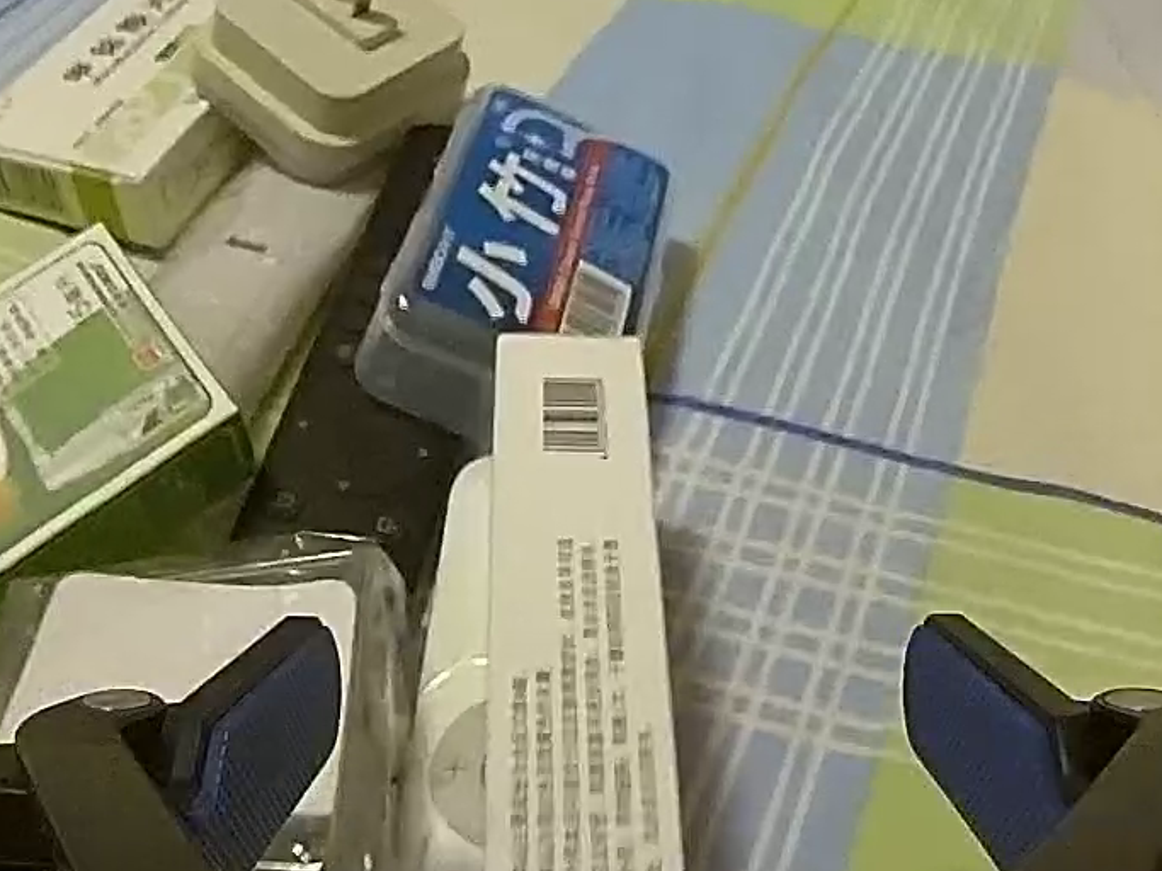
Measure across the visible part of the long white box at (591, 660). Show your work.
Actual size ≈ 2.6 cm
Opposite edges: (487, 660), (669, 660)
Size in pixels = 669 - 487 = 182 px
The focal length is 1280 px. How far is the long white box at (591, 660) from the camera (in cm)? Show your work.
Depth = focal length * actual size / size in pixels = 1280 * 2.6 / 182 = 18.3 cm
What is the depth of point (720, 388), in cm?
29.3
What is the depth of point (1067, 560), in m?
0.256
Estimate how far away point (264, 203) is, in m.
0.322
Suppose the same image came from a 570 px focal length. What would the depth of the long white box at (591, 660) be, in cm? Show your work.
Depth = focal length * actual size / size in pixels = 570 * 2.6 / 182 = 8.1 cm
